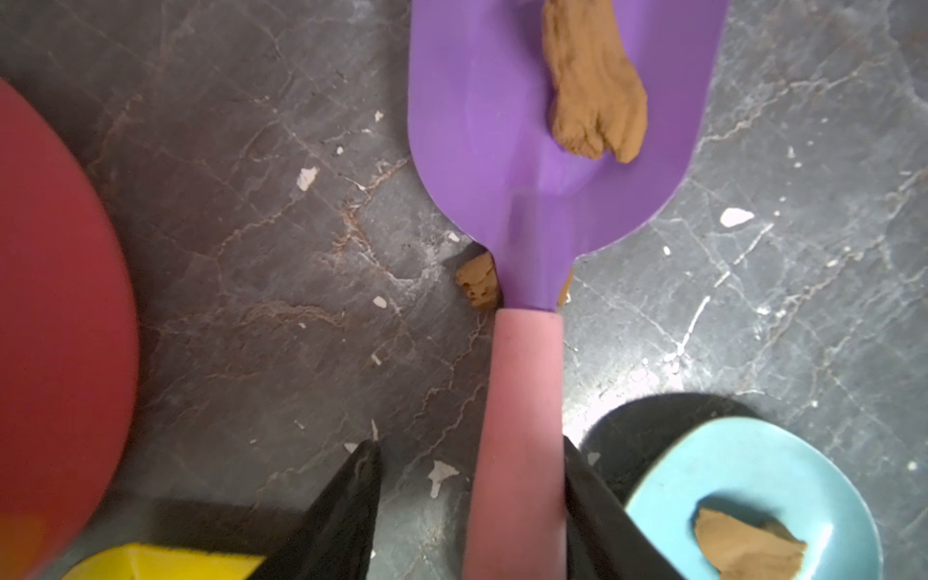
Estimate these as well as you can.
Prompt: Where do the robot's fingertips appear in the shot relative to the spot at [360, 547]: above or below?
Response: In the shot, the robot's fingertips are above the spot at [360, 547].

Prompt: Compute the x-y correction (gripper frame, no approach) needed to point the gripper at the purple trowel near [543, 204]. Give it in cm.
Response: Move the gripper 2.2 cm right and 6.5 cm up.

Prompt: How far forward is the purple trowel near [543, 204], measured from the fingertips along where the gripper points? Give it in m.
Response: 0.025 m ahead.

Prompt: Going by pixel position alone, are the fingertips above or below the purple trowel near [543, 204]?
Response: In the camera image, the fingertips are below the purple trowel near [543, 204].

